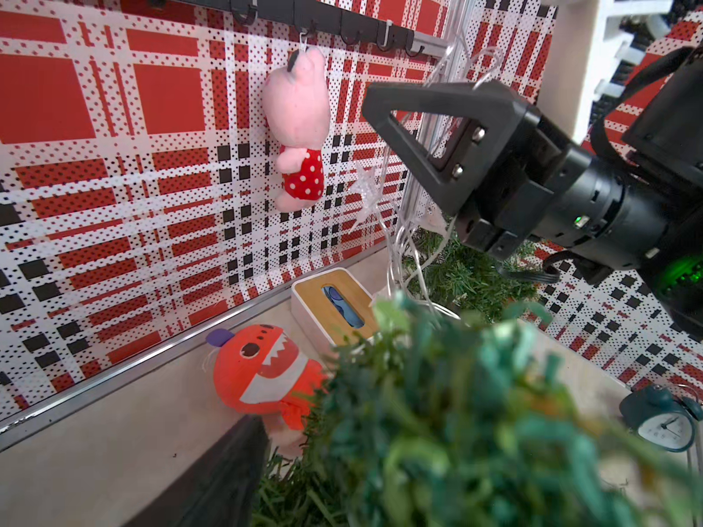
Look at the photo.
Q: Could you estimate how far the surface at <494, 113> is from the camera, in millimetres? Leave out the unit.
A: 143
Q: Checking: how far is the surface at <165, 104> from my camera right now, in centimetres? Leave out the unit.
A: 37.5
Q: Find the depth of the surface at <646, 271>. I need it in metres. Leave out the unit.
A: 0.176
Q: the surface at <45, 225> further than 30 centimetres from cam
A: Yes.
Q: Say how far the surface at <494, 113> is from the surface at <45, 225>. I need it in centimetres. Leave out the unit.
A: 46.3
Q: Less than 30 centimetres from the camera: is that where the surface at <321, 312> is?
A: No.
